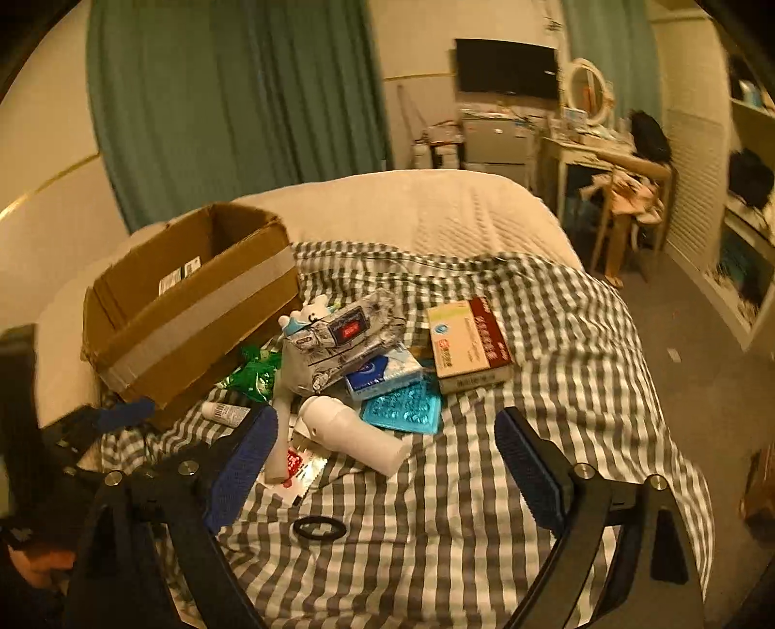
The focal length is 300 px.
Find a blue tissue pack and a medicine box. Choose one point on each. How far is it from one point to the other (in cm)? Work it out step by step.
Blue tissue pack: at (383, 375), depth ≈ 28.1 cm
Medicine box: at (468, 344), depth ≈ 28.8 cm
Difference in the image plane ≈ 8.9 cm
Depth difference = 28.8 - 28.1 = 0.7 cm
Distance = √(difference in the image plane² + depth difference²) = √(8.9² + 0.7²) = 8.9 cm
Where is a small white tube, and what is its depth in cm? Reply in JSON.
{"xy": [225, 411], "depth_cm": 27.7}
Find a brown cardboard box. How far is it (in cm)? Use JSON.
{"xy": [194, 310], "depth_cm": 26.1}
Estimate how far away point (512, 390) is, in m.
0.267
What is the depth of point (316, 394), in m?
0.268
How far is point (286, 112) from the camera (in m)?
1.875
